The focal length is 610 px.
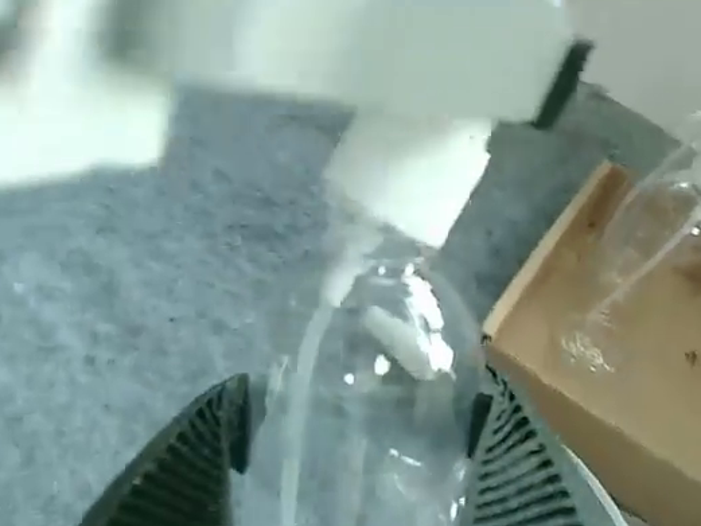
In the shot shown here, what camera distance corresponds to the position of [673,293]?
1.059 ft

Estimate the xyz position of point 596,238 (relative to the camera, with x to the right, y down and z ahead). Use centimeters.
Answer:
(13.4, -1.3, 32.5)

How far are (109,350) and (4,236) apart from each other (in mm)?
80

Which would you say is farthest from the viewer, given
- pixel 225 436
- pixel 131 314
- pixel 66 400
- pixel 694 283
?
pixel 694 283

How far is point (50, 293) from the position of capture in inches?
10.15

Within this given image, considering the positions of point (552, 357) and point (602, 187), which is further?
point (602, 187)

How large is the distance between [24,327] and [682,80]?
415mm

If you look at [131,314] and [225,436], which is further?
[131,314]

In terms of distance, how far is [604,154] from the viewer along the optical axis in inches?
16.38

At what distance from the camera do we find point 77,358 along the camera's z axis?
0.24 meters

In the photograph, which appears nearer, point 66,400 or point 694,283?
point 66,400

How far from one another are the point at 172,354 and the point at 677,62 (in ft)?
1.22

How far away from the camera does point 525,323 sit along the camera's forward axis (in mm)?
288

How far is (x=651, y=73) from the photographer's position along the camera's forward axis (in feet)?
1.37

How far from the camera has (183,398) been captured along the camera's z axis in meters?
0.23

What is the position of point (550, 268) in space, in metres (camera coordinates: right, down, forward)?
(0.105, 0.003, 0.314)

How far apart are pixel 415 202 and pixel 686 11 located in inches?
15.38

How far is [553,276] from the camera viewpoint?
0.32 m

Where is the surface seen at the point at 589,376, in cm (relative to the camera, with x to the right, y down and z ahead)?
(10.9, 5.2, 27.3)

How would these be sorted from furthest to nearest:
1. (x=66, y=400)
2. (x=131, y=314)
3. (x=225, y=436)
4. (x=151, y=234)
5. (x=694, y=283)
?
(x=694, y=283) > (x=151, y=234) > (x=131, y=314) > (x=66, y=400) > (x=225, y=436)

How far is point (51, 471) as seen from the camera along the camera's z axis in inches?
8.18

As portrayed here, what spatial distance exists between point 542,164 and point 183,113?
0.23 meters

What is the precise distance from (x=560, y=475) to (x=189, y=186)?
267mm
